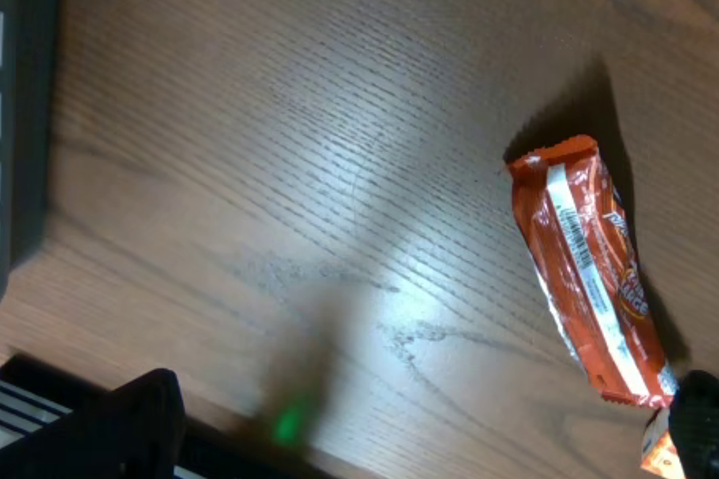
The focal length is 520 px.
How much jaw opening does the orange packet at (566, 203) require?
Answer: around 4.7 cm
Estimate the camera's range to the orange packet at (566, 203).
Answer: around 23.4 cm
